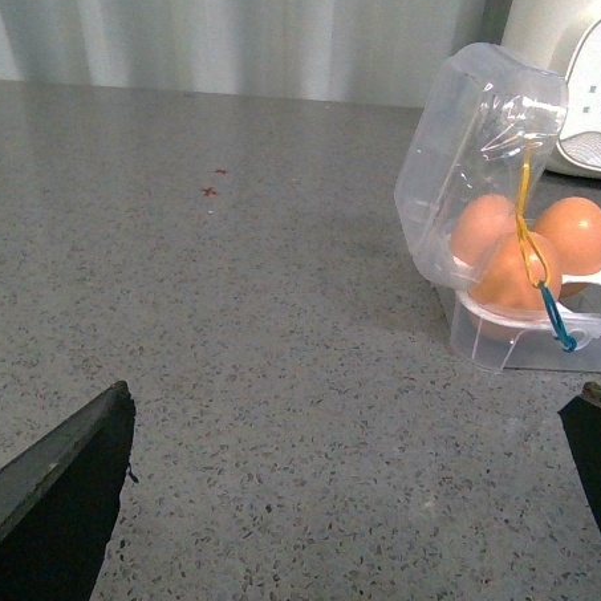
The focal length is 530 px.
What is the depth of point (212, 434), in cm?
21.9
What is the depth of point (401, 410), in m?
0.237
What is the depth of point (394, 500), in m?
0.197
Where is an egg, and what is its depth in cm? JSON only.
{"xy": [572, 223], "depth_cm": 28.4}
